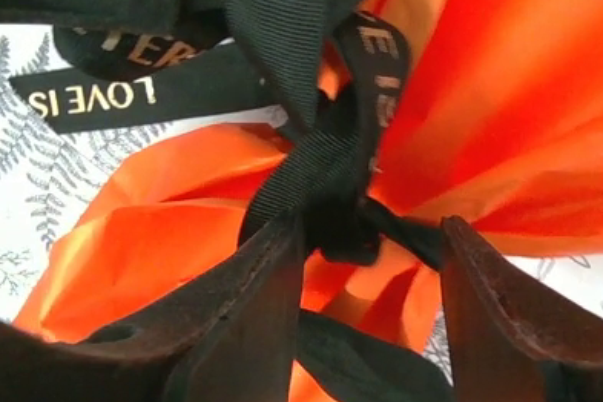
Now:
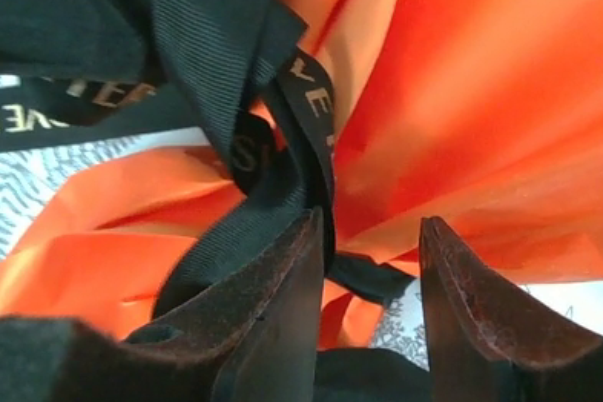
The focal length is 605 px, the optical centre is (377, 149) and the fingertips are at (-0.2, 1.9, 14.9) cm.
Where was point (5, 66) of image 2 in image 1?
[37, 15]
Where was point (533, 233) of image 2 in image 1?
out of view
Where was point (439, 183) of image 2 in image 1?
[508, 146]
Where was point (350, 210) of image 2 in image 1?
[411, 180]
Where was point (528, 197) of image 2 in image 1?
out of view
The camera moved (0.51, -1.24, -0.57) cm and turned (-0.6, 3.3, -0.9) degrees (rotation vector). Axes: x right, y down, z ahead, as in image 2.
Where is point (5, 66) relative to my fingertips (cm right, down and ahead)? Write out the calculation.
In image 1: (37, 15)
Lens distortion: small
Corrected for the turn = (37, 15) rotated by (0.6, -3.3, 0.9) degrees = (-9, -2)
Disparity in y = -2 − 66 = -68 px
Pixels from centre = -2 − 149 = -151 px
Depth = (focal length × move down − pixels from centre × move ahead) ÷ disparity = (605 × (-1.24) − (-151) × (-0.57)) ÷ (-68) = (-750.2 − 86.07) ÷ (-68) = -836.27 ÷ (-68) = 12.3 cm
Right of the camera = (x − centre x) × depth ÷ focal length = (5 − 377) × 12.3 ÷ 605 = -7.6 cm
Down from the camera = (y − centre y) × depth ÷ focal length = (66 − 149) × 12.3 ÷ 605 = -1.7 cm
From the fingertips = (right, down, depth) − fingertips = (-7.6, -1.7, 12.3) − (-0.2, 1.9, 14.9) = (-7.4, -3.6, -2.6) cm
Would the fingertips close on that exact spot? no
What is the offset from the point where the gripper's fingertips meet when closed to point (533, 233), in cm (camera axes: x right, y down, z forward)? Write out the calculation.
In image 1: out of view, so can't triangulate
Estimated depth ≈ 16.8 cm
Right of the camera = (x − centre x) × depth ÷ focal length = (533 − 377) × 16.8 ÷ 605 = 4.3 cm
Down from the camera = (y − centre y) × depth ÷ focal length = (233 − 149) × 16.8 ÷ 605 = 2.3 cm
From the fingertips = (right, down, depth) − fingertips = (4.3, 2.3, 16.8) − (-0.2, 1.9, 14.9) = (4.5, 0.4, 1.9) cm
Would the fingertips close on that exact spot? maybe
